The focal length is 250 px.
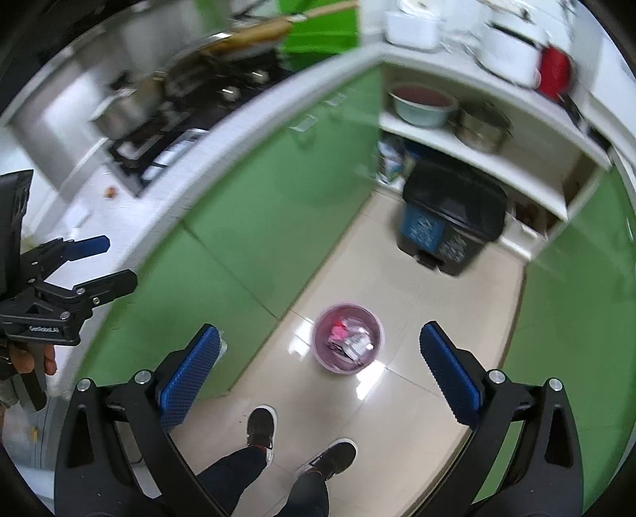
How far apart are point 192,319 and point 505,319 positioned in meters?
1.219

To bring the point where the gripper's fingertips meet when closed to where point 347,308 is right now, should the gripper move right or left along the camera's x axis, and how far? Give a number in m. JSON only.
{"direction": "right", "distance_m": 0.090}

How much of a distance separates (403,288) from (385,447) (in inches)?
26.86

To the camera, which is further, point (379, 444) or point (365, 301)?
point (365, 301)

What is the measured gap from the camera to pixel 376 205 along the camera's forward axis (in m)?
1.253

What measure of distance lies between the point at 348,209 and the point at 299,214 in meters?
0.383

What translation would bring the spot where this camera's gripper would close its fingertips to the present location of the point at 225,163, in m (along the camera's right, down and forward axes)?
(-0.162, -0.201, 0.255)

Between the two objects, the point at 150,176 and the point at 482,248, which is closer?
the point at 150,176

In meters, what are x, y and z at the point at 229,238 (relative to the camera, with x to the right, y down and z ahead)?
(-0.188, -0.043, 0.501)

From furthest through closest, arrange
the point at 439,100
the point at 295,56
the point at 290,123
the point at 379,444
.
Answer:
1. the point at 439,100
2. the point at 379,444
3. the point at 295,56
4. the point at 290,123

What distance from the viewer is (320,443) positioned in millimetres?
746

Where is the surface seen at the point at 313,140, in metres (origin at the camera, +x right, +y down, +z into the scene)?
(-0.012, -0.302, 0.579)

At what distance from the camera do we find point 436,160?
2.818 feet

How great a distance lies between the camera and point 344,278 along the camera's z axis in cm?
107.8

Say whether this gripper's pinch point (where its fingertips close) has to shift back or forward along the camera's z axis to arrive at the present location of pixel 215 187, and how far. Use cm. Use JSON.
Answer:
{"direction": "forward", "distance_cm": 27.0}

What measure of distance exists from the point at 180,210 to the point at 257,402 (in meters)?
0.836

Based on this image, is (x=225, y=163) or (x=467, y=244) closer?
(x=225, y=163)

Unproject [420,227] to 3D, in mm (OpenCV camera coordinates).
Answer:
(397, -117, 885)

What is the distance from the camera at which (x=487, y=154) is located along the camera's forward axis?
2.560 feet

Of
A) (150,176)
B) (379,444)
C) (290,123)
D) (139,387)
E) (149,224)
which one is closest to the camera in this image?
(139,387)

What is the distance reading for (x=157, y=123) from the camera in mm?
449

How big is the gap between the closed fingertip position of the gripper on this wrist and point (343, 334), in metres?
0.737

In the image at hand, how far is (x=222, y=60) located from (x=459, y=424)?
5.034 feet

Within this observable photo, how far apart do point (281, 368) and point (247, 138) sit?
847 millimetres

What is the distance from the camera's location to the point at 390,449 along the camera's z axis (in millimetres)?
695

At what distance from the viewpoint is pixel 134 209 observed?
1.100 ft

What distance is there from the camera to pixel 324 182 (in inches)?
29.19
